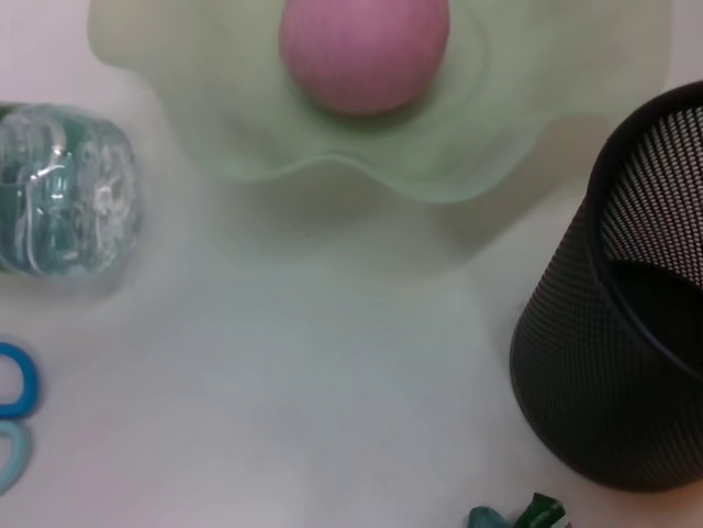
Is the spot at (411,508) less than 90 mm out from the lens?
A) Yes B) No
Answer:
B) No
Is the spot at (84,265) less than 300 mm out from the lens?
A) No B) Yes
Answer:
B) Yes
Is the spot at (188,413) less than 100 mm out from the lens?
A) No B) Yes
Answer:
A) No
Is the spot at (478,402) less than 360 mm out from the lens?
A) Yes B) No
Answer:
A) Yes
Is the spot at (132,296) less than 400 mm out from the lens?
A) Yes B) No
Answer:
A) Yes
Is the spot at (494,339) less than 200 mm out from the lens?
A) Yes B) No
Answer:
B) No
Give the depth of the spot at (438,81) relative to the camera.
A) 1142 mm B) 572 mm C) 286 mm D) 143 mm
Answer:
C) 286 mm
